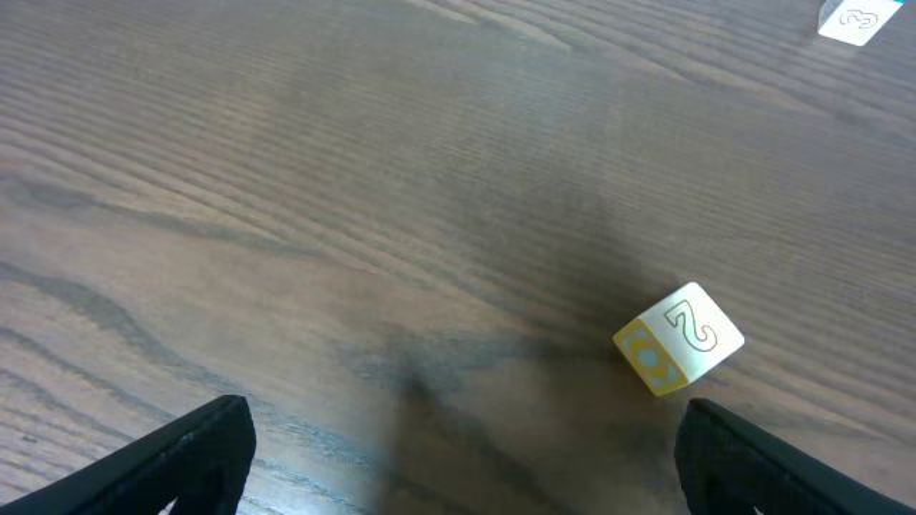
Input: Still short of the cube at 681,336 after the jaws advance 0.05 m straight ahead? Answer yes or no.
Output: Yes
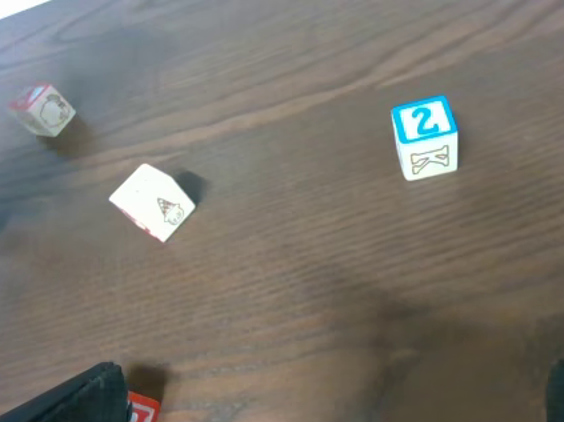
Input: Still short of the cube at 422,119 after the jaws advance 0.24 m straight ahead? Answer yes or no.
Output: No
